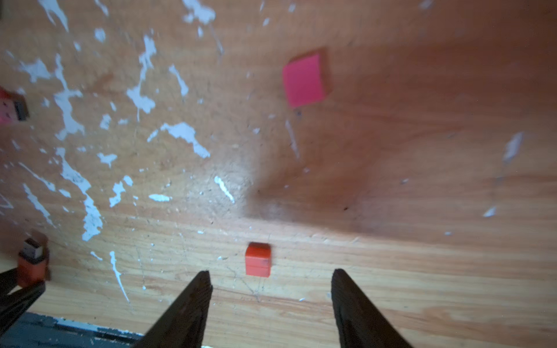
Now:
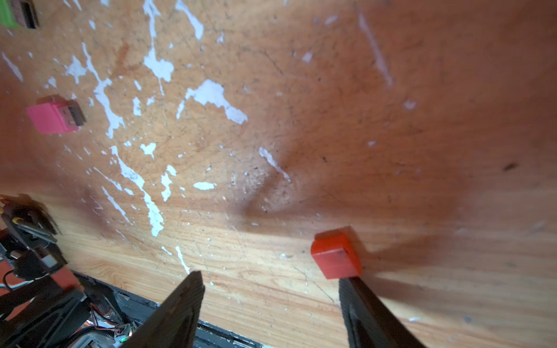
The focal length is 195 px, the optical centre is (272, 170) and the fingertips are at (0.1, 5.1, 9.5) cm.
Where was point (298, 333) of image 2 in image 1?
[221, 324]
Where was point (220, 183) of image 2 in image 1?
[176, 197]
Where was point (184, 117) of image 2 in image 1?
[155, 141]
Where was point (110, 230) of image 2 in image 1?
[16, 233]
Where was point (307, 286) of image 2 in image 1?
[235, 282]
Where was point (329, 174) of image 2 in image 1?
[261, 201]
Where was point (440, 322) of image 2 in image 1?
[315, 299]
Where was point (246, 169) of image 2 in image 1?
[201, 189]
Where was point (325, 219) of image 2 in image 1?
[254, 231]
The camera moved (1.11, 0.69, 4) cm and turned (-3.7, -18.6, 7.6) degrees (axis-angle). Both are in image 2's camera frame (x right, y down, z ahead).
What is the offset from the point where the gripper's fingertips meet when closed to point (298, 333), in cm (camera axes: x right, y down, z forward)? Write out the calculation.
Same point in image 1: (221, 324)
Lens distortion: small
Corrected for the turn = (221, 324) rotated by (3.7, 18.6, -7.6) degrees = (305, 304)
Parallax in y = 304 - 333 = -29 px
Pixels from centre = 304 - 170 = 134 px
Depth = (focal length · move down - pixels from centre · move ahead) / parallax = (195 · 0.69 - 134 · 4) / (-29) = (134.55 - 536) / (-29) = -401.45 / (-29) = 13.8 cm
Right of the camera ≈ 1.8 cm
Down from the camera ≈ 10.8 cm
Offset = (right, down, depth) - fingertips = (1.8, 10.8, 13.8) - (0.1, 5.1, 9.5) = (1.7, 5.7, 4.3) cm
Between the fingers? no
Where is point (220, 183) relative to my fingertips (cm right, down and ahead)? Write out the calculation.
Same point in image 1: (176, 197)
Lens distortion: small
Corrected for the turn = (176, 197) rotated by (3.7, 18.6, -7.6) degrees = (249, 190)
Parallax in x = 249 - 220 = 29 px
Pixels from centre = 249 - 272 = -23 px
Depth = (focal length · move right - pixels from centre · move ahead) / parallax = (195 · 1.11 - (-23) · 4) / 29 = (216.45 - (-92)) / 29 = 308.45 / 29 = 10.6 cm
Right of the camera = (x - centre x) · depth / focal length = (220 - 272) · 10.6 / 195 = -2.8 cm
Down from the camera = (y - centre y) · depth / focal length = (183 - 170) · 10.6 / 195 = 0.7 cm
Offset = (right, down, depth) - fingertips = (-2.8, 0.7, 10.6) - (0.1, 5.1, 9.5) = (-2.9, -4.4, 1.1) cm
Between the fingers? no
